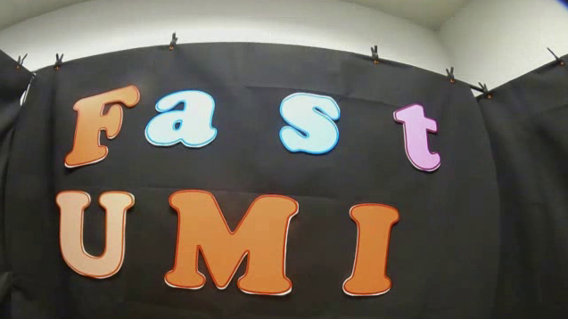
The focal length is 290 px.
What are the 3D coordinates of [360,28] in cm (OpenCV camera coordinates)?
(38.1, -73.9, 122.1)

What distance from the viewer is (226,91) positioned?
923 millimetres

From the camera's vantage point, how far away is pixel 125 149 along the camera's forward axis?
0.809 meters

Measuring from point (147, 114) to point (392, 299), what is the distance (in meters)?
1.036

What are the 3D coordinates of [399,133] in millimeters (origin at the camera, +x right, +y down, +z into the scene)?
(406, -124, 953)

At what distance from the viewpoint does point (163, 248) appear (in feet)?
2.351

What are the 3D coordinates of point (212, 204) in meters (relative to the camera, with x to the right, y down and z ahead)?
(-0.200, 0.141, 0.775)

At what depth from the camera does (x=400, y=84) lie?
104.6 centimetres

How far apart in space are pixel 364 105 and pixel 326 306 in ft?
2.472

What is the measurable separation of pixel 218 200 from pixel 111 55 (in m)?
0.829

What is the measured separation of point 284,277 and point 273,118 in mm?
550

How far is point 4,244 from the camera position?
0.616m

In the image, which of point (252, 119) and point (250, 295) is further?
point (252, 119)

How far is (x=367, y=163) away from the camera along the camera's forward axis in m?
0.891

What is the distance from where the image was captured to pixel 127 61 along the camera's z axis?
93.9cm

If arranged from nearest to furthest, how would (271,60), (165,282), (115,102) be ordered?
(165,282) → (115,102) → (271,60)

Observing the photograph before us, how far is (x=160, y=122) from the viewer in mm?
854

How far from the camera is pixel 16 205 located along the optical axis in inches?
26.23

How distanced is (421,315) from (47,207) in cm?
133.4

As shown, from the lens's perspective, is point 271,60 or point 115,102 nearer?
point 115,102

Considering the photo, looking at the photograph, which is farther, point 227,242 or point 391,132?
point 391,132

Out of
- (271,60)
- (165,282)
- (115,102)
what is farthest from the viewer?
(271,60)

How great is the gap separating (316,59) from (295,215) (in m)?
0.667
